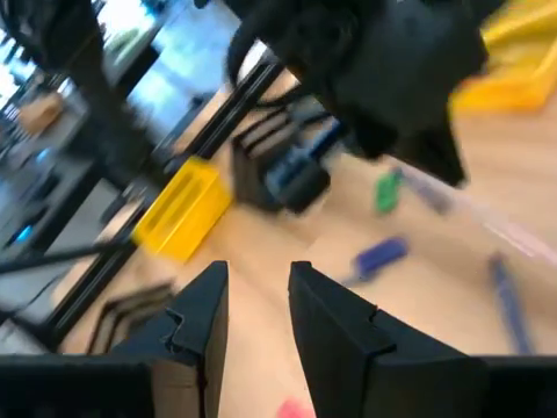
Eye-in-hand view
[INFO] the thin pale stick at pixel <486, 221> left or right of hand: right
[INFO] TCP to the thin pale stick at pixel <486, 221> along tool axis (cm): 21
